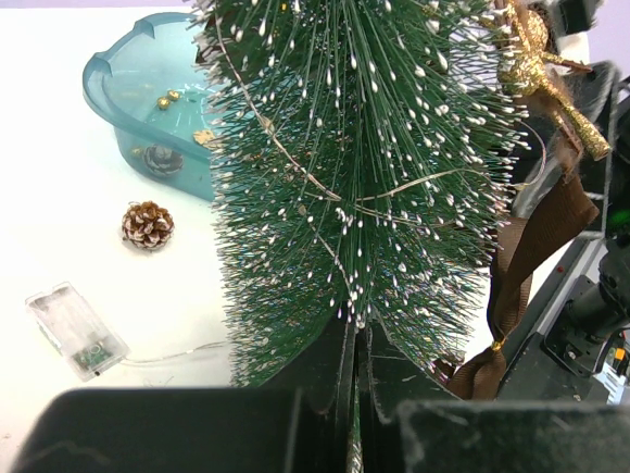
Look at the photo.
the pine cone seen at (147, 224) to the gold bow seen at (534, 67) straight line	351 millimeters
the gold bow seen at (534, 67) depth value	117 millimeters
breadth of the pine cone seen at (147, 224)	44 millimeters
